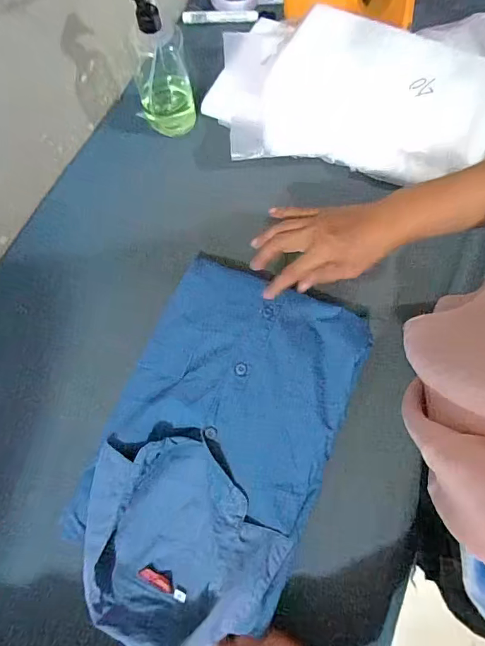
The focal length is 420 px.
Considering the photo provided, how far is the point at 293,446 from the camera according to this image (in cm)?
42.7

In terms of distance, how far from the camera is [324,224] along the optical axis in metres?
0.421

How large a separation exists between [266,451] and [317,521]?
0.100 m

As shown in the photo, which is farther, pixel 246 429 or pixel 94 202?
pixel 94 202

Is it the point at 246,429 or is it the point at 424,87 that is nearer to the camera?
the point at 246,429

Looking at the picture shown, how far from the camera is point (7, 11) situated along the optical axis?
0.451 m

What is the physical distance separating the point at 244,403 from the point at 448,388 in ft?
0.725

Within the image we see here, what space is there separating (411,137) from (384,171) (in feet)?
0.204

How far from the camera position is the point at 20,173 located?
1.772ft

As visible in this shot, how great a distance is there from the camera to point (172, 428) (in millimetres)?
446

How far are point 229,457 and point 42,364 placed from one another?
11.51 inches

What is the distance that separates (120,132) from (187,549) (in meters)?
0.551

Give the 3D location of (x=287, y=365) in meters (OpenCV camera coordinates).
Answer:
(0.050, 0.046, 0.457)

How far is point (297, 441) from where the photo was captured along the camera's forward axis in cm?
42.8

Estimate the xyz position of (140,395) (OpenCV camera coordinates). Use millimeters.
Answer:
(-108, 78, 458)

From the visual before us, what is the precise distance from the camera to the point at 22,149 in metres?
0.534

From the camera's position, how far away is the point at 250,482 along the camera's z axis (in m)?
0.416

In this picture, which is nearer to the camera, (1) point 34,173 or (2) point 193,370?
(2) point 193,370

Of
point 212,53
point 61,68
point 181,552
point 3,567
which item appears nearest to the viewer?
point 181,552

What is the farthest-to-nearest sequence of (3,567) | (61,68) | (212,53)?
(212,53), (61,68), (3,567)

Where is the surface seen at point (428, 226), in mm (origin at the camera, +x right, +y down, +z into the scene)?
(173, -89, 383)

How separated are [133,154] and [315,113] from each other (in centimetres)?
26.1

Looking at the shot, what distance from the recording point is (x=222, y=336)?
0.474 metres
